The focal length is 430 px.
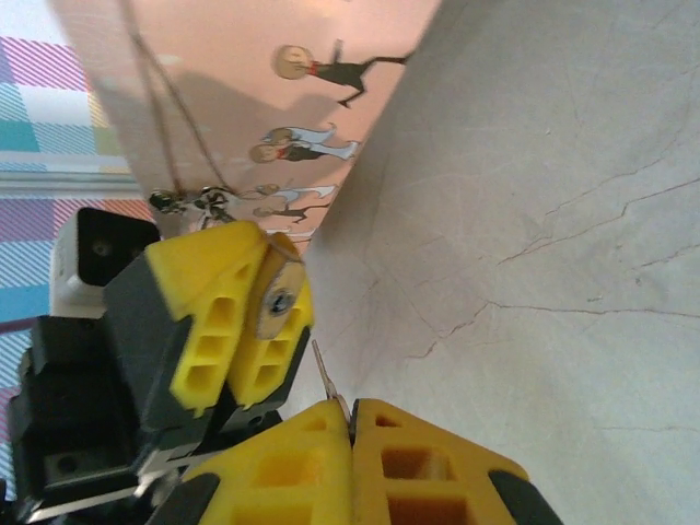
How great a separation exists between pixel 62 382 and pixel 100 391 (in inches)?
0.48

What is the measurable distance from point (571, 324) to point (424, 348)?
8.0 centimetres

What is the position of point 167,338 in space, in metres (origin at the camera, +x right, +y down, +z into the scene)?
(-0.053, 0.022, 0.129)

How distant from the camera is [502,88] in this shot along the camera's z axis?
0.503 feet

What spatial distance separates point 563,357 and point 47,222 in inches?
37.13

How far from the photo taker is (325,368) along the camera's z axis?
12.27 inches

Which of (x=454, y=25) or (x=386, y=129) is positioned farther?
(x=386, y=129)

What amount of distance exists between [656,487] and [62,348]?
0.193 metres

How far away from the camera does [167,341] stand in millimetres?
128

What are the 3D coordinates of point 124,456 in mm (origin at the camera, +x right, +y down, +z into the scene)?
(-74, 65, 143)

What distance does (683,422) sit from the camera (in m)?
0.109

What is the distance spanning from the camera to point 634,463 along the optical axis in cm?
12.0

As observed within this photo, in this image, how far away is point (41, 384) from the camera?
0.473 feet

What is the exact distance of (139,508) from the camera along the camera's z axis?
0.554 ft

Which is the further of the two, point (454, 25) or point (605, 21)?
point (454, 25)

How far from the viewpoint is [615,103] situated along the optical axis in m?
0.119

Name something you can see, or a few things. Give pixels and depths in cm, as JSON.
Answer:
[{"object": "small brass-gold metal padlock", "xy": [281, 303], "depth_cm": 14.3}]

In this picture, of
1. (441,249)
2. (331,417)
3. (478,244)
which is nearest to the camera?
(331,417)
